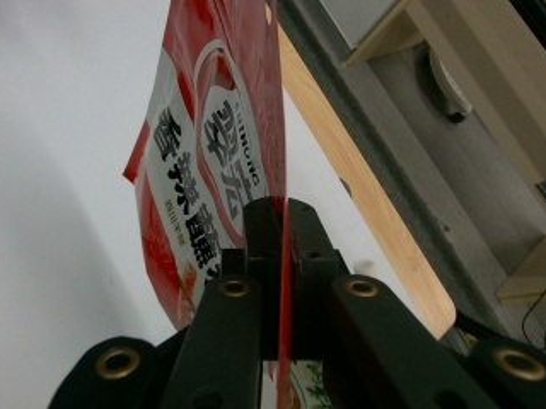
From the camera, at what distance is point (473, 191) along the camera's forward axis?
1723mm

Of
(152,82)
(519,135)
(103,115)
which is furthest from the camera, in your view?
(519,135)

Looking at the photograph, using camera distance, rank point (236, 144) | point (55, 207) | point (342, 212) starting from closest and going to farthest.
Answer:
point (236, 144), point (55, 207), point (342, 212)

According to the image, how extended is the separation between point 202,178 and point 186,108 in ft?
0.111

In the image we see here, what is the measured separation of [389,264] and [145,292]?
1.067 feet

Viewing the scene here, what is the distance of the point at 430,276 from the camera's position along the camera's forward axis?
569 mm

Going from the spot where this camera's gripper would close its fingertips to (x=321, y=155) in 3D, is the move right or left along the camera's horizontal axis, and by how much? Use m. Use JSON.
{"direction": "right", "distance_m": 0.067}

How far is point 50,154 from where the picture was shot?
1.164 ft

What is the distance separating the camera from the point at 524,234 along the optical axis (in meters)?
1.784

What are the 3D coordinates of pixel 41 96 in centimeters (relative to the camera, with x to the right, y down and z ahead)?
(-24.5, -11.5, 37.1)

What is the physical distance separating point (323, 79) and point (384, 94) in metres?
0.323

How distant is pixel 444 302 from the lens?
0.564m

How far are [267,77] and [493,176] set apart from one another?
2038mm

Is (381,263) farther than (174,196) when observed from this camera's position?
Yes

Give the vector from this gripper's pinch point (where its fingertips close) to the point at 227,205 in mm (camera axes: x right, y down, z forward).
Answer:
(-19, -8, 47)

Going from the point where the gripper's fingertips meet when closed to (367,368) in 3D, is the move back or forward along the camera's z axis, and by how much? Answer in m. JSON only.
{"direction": "back", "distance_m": 0.056}

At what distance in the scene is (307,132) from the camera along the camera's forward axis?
1.748 feet

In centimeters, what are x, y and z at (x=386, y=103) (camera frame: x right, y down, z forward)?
(49.7, -44.8, 167.8)

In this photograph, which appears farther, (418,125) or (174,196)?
(418,125)

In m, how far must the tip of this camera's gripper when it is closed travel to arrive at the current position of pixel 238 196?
0.040

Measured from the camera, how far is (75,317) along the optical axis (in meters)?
0.316

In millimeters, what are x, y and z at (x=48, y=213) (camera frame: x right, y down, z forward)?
(-214, 9, 335)

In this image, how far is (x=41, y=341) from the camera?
298 mm

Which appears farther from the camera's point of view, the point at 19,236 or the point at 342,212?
the point at 342,212

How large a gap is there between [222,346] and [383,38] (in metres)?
1.742

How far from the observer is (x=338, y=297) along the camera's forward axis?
0.227 ft

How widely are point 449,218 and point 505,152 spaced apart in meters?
0.351
